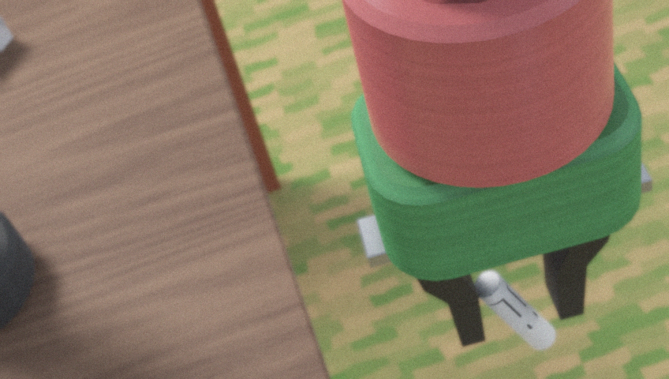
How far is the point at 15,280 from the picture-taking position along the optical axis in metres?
0.623

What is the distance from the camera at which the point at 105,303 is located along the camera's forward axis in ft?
2.070

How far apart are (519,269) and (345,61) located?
0.470 meters

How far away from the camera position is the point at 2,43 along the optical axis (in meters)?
0.761

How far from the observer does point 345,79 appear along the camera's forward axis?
68.03 inches

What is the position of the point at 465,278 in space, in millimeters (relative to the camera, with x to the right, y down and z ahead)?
(44, 29, 364)

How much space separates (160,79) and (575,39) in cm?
48.9

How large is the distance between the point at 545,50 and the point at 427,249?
0.254ft

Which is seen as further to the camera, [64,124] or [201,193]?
[64,124]

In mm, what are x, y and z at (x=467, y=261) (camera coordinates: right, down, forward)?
(39, 21, 324)

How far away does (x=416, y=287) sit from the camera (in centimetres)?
149.7

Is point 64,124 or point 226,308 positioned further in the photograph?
point 64,124

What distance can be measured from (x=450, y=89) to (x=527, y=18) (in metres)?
0.026

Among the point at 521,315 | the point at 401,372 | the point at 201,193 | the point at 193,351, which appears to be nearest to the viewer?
the point at 521,315

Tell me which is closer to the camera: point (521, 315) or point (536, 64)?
point (536, 64)

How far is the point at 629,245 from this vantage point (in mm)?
1479

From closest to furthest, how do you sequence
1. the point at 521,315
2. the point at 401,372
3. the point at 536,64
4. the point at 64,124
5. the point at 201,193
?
1. the point at 536,64
2. the point at 521,315
3. the point at 201,193
4. the point at 64,124
5. the point at 401,372

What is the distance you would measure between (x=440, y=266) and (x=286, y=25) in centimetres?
152.4

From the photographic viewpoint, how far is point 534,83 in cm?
27.0

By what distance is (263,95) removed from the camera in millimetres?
1736

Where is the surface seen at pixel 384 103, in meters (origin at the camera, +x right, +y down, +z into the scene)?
(0.013, -0.023, 0.291)

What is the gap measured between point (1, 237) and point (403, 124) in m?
0.397

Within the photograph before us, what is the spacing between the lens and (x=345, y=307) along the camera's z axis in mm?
1497
